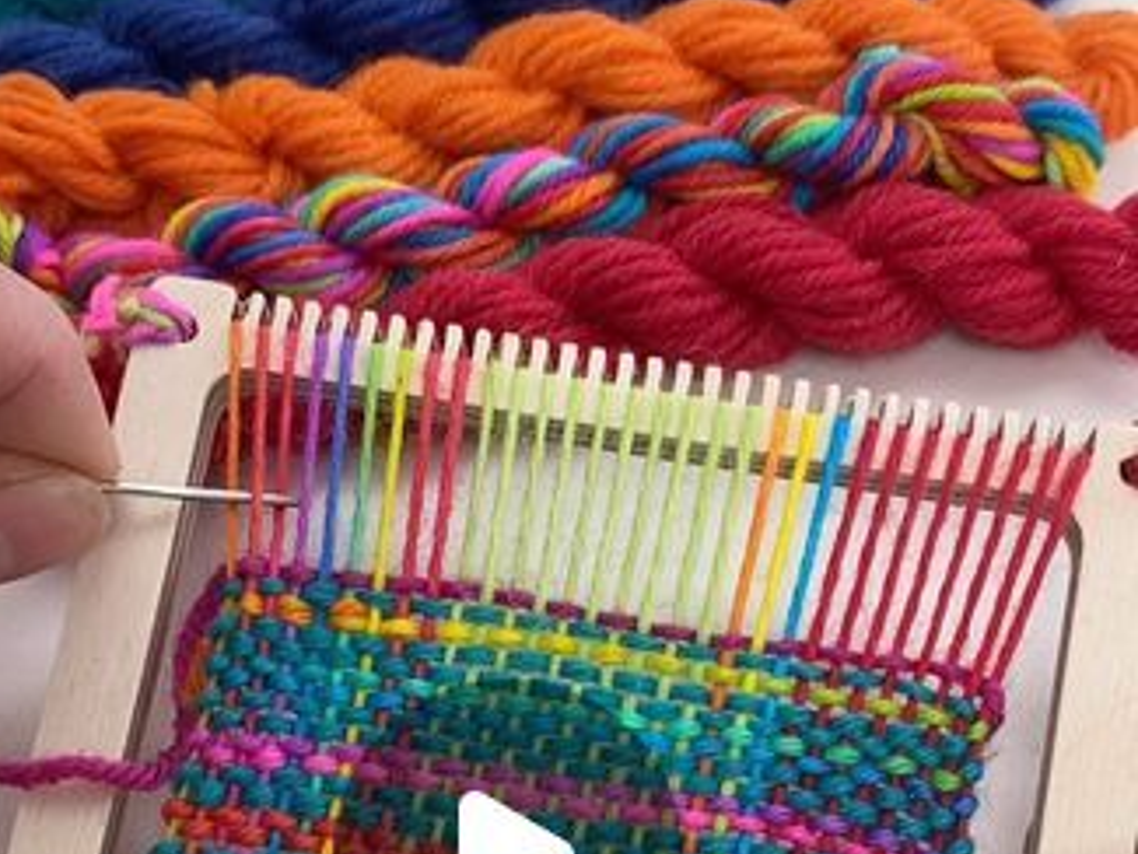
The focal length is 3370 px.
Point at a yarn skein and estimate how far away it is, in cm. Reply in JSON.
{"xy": [733, 159], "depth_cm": 36.5}
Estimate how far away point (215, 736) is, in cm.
34.3
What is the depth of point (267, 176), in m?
0.372
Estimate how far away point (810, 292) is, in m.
0.362
